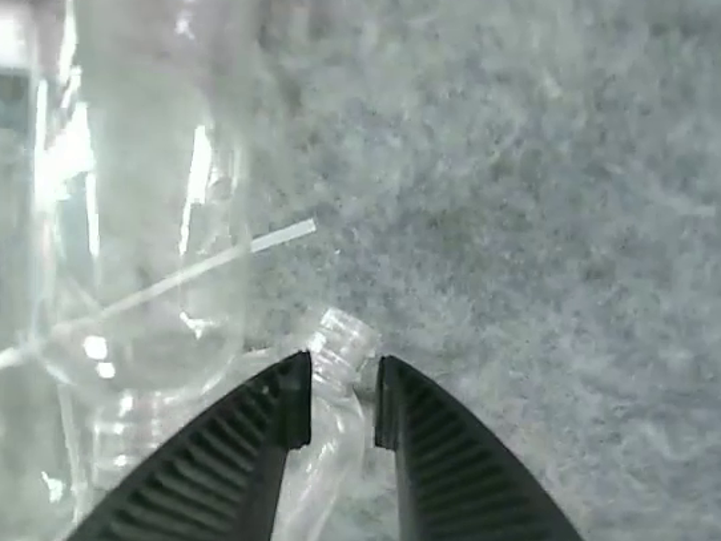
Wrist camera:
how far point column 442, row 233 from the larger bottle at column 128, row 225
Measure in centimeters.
approx. 8 centimeters
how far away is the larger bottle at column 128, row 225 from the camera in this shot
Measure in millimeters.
approx. 157 millimeters
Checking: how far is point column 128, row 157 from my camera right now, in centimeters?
approx. 15 centimeters
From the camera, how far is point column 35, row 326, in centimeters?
approx. 16 centimeters
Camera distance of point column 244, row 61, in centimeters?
approx. 15 centimeters
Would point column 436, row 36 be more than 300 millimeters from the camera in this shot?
nope
